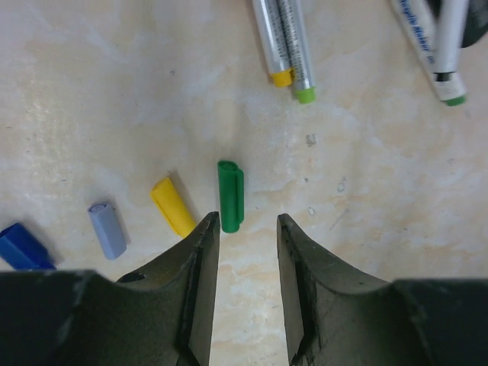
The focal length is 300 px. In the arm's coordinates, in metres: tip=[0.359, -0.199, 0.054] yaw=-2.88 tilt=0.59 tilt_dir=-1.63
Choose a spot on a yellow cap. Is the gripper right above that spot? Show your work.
Yellow cap: pixel (173, 206)
Spot straight below the gripper: (242, 205)
Gap right in the picture ≈ -0.038 m
Gap up in the picture ≈ 0.003 m
Picture right, in the arm's axes = (cos(yaw), sin(yaw)) = (cos(-2.88), sin(-2.88)) = (-0.966, -0.259)
Picture up, in the arm's axes = (-sin(yaw), cos(yaw)) = (0.259, -0.966)
Move = gap right * picture right + gap up * picture up = -0.038 * (-0.966, -0.259) + 0.003 * (0.259, -0.966) = (0.037, 0.007) m
Goal = tip + move = (0.359, -0.199) + (0.037, 0.007) = (0.396, -0.192) m
Distance to move = sqrt(0.037^2 + 0.007^2) = 0.038 m
Lined up (within 0.02 m)? 0.038 >= 0.02, so no
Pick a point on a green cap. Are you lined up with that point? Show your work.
Green cap: pixel (229, 196)
Spot straight below the gripper: (242, 205)
Gap right in the picture ≈ -0.007 m
Gap up in the picture ≈ 0.006 m
Picture right, in the arm's axes = (cos(yaw), sin(yaw)) = (cos(-2.88), sin(-2.88)) = (-0.966, -0.259)
Picture up, in the arm's axes = (-sin(yaw), cos(yaw)) = (0.259, -0.966)
Move = gap right * picture right + gap up * picture up = -0.007 * (-0.966, -0.259) + 0.006 * (0.259, -0.966) = (0.008, -0.004) m
Goal = tip + move = (0.359, -0.199) + (0.008, -0.004) = (0.367, -0.203) m
Distance to move = sqrt(0.008^2 + (-0.004)^2) = 0.009 m
Lined up (within 0.02 m)? 0.009 < 0.02, so yes
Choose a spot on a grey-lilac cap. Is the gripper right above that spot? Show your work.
Grey-lilac cap: pixel (107, 229)
Spot straight below the gripper: (242, 205)
Gap right in the picture ≈ -0.074 m
Gap up in the picture ≈ -0.008 m
Picture right, in the arm's axes = (cos(yaw), sin(yaw)) = (cos(-2.88), sin(-2.88)) = (-0.966, -0.259)
Picture up, in the arm's axes = (-sin(yaw), cos(yaw)) = (0.259, -0.966)
Move = gap right * picture right + gap up * picture up = -0.074 * (-0.966, -0.259) + (-0.008) * (0.259, -0.966) = (0.069, 0.027) m
Goal = tip + move = (0.359, -0.199) + (0.069, 0.027) = (0.428, -0.172) m
Distance to move = sqrt(0.069^2 + 0.027^2) = 0.074 m
Lined up (within 0.02 m)? 0.074 >= 0.02, so no
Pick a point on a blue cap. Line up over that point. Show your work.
Blue cap: pixel (18, 248)
Spot straight below the gripper: (242, 205)
Gap right in the picture ≈ -0.117 m
Gap up in the picture ≈ -0.013 m
Picture right, in the arm's axes = (cos(yaw), sin(yaw)) = (cos(-2.88), sin(-2.88)) = (-0.966, -0.259)
Picture up, in the arm's axes = (-sin(yaw), cos(yaw)) = (0.259, -0.966)
Move = gap right * picture right + gap up * picture up = -0.117 * (-0.966, -0.259) + (-0.013) * (0.259, -0.966) = (0.110, 0.043) m
Goal = tip + move = (0.359, -0.199) + (0.110, 0.043) = (0.469, -0.156) m
Distance to move = sqrt(0.110^2 + 0.043^2) = 0.118 m
Lined up before the move (within 0.02 m)? 0.118 >= 0.02, so no
